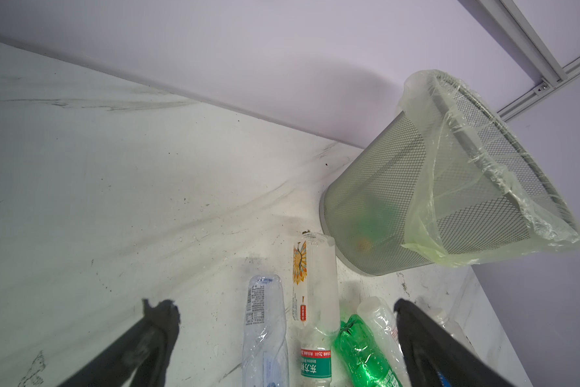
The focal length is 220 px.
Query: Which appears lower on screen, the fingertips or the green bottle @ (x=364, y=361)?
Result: the green bottle @ (x=364, y=361)
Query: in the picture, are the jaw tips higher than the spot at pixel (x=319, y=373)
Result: yes
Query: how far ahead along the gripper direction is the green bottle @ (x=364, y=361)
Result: about 0.113 m
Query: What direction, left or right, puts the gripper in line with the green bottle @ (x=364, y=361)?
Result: right
